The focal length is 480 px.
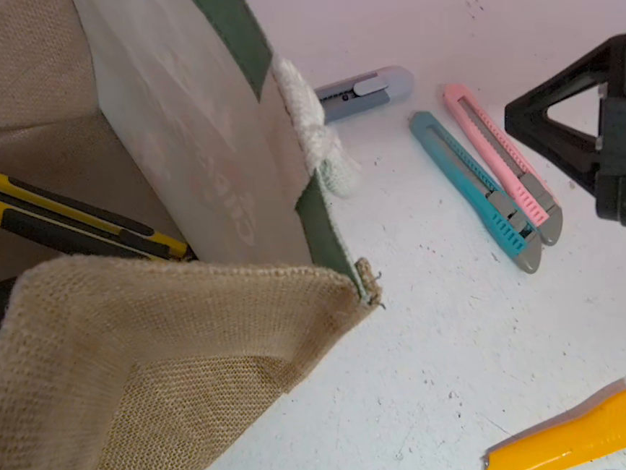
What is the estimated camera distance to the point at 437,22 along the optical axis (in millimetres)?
460

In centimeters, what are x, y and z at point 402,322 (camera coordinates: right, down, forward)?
(6.9, 6.1, 36.0)

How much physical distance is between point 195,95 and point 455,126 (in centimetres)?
26.7

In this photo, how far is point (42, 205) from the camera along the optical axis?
30.8cm

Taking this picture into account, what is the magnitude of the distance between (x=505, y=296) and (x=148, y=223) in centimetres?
27.7

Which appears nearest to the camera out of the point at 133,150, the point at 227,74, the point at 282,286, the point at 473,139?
the point at 282,286

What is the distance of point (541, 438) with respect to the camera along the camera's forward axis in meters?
0.337

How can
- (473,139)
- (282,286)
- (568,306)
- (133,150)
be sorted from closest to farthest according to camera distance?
(282,286) < (133,150) < (568,306) < (473,139)

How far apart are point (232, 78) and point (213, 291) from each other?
89 mm

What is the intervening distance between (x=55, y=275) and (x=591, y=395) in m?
0.379

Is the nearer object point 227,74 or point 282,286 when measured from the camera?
point 282,286

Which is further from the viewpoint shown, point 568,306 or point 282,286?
point 568,306

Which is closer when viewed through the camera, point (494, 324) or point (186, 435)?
point (186, 435)

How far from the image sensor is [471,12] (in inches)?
18.56

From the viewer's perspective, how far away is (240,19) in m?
0.165

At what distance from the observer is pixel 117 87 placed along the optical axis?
0.323 metres

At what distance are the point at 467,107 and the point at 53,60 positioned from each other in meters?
0.324

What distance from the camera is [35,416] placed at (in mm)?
132

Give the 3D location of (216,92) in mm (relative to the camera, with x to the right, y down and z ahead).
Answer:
(-41, -58, 214)

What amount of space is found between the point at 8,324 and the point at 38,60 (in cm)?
23.7

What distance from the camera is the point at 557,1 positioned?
1.623 ft

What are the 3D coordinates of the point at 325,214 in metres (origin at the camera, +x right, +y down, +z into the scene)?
(0.004, -0.006, 0.139)

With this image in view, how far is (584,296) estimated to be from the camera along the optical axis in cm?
38.6
